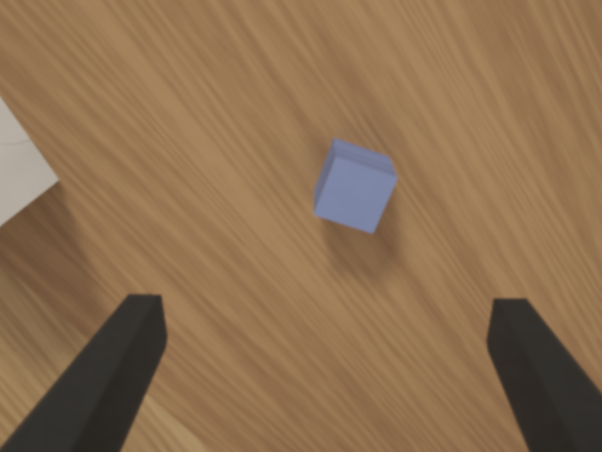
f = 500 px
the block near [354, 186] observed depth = 14.0 cm
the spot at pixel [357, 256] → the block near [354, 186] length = 3.8 cm
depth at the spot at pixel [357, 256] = 17.1 cm
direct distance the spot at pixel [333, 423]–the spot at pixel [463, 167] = 11.7 cm
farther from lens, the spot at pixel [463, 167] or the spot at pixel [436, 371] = The spot at pixel [436, 371]
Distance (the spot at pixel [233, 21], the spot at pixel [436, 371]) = 14.4 cm
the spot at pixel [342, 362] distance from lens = 19.3 cm
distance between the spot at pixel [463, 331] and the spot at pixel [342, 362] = 4.7 cm
